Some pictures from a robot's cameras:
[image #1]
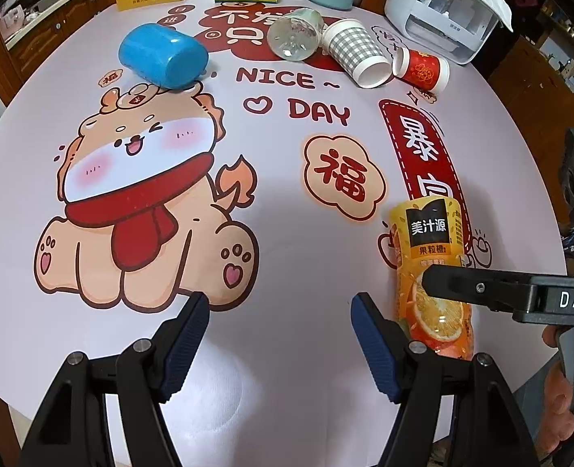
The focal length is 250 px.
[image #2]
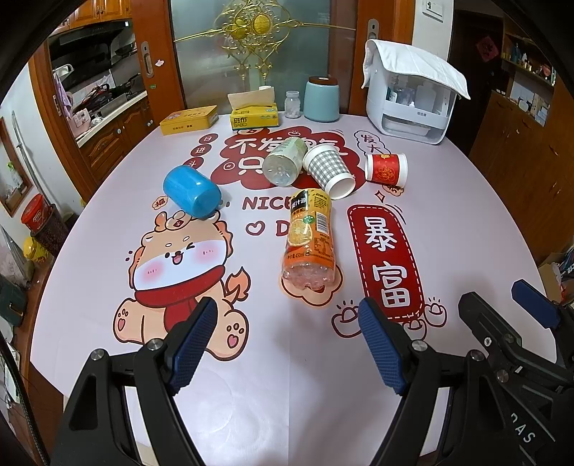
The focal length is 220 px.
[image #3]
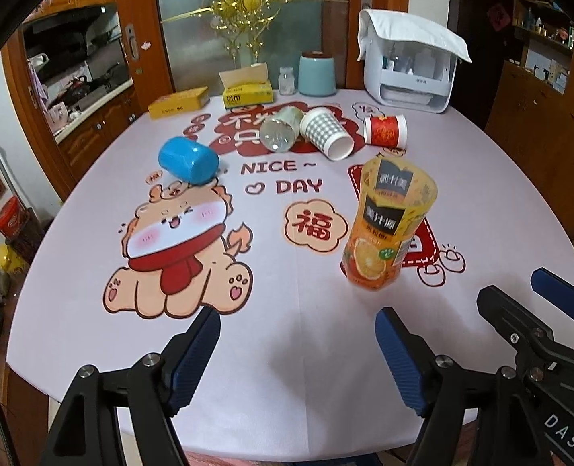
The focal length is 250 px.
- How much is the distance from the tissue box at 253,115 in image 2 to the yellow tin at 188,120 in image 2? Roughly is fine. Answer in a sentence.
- My estimate is 0.21 metres.
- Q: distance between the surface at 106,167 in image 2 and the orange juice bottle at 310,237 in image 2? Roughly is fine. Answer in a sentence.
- They're about 1.54 metres apart.
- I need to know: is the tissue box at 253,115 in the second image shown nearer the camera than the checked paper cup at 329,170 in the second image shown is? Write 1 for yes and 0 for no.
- 0
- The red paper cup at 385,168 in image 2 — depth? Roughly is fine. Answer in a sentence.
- It's 0.36 metres away.
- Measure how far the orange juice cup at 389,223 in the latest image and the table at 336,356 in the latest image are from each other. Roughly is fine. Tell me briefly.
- Around 0.13 metres, point to point.
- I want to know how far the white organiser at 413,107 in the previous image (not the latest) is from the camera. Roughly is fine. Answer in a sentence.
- Its depth is about 0.45 metres.
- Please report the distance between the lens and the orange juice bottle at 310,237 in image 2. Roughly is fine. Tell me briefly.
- Around 0.25 metres.
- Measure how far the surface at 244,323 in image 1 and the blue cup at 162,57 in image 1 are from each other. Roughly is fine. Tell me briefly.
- Straight line: 0.25 metres.
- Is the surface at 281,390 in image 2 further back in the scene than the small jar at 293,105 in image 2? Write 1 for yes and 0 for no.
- 0
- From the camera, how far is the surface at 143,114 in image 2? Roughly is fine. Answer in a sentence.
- It's 1.33 metres away.
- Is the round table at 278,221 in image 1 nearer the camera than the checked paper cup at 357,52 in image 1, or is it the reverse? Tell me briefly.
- The round table.
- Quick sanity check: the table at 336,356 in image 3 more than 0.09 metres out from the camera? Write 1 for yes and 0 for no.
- 1
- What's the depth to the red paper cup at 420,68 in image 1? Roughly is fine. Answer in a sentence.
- I'd say 0.27 metres.
